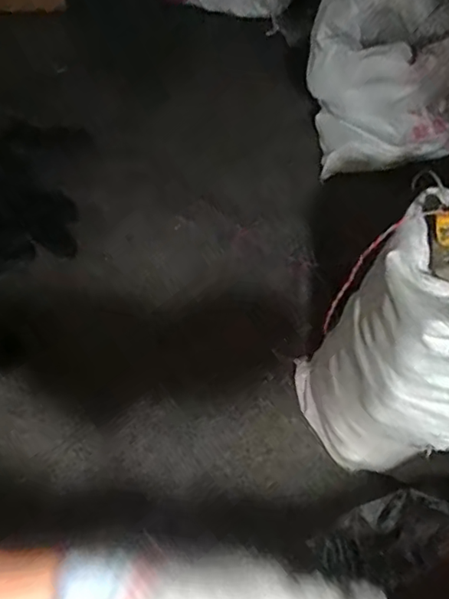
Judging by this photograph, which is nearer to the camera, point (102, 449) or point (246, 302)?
point (102, 449)

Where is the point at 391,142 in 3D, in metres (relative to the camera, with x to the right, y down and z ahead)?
(0.435, -0.409, 1.513)

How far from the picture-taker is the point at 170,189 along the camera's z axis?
1507mm

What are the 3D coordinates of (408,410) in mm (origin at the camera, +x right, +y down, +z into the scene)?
(258, 156, 821)

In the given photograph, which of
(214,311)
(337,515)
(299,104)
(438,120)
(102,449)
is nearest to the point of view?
(337,515)

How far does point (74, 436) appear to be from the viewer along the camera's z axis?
109.1cm

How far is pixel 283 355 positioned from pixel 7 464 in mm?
560

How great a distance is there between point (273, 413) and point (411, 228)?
1.519 feet

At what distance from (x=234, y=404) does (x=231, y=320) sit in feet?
0.573

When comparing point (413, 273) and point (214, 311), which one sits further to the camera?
point (214, 311)

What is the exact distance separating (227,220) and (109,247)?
0.312 metres

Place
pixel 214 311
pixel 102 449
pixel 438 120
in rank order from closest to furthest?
pixel 102 449
pixel 214 311
pixel 438 120

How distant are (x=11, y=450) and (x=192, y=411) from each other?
1.118 ft

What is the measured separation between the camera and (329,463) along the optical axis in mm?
1021

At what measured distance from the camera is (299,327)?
1.206m

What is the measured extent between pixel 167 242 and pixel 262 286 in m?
0.353

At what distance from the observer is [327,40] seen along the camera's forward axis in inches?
58.00

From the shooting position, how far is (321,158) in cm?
161.4

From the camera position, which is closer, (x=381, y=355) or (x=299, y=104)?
(x=381, y=355)

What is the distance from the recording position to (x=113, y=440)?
1.082 meters

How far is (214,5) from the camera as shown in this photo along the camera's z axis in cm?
222.3

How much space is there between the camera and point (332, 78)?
1487mm

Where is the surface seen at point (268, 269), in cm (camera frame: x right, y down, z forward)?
(9.4, -6.5, 124.7)
